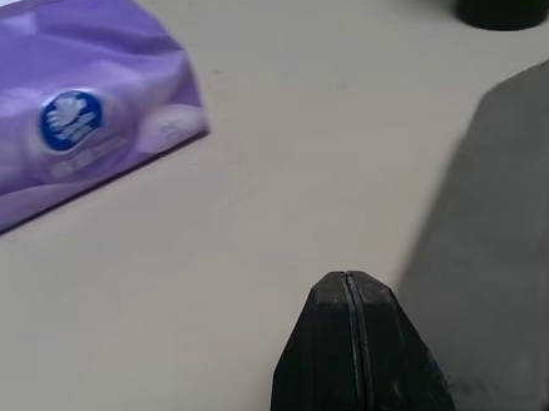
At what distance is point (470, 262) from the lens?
0.135 metres

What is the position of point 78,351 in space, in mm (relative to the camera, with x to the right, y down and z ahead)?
(-66, 49, 165)

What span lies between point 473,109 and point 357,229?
4.13 inches

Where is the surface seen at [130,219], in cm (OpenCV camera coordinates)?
(-6.0, 0.6, 21.1)

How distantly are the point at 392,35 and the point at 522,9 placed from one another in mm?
80

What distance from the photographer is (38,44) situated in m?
0.195

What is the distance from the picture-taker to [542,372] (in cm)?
9.5

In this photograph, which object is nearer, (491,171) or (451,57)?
(491,171)

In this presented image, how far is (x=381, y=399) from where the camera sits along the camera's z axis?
71mm

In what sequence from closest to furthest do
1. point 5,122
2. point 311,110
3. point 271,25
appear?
point 5,122
point 311,110
point 271,25

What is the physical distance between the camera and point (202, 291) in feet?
0.586

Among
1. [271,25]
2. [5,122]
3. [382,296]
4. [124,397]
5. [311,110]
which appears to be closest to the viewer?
[382,296]

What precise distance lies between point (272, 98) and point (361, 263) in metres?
0.131

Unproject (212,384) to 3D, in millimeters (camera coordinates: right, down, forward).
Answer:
(-19, 55, 150)

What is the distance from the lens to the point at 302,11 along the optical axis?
367 millimetres

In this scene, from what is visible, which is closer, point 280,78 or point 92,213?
point 92,213

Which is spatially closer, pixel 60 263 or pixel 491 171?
pixel 491 171

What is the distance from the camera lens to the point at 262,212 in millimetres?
207

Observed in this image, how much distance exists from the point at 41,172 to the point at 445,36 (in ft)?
0.815

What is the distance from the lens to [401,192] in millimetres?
207

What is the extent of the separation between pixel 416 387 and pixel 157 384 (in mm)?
102

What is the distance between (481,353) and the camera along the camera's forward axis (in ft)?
0.355

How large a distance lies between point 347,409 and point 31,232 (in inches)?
7.19
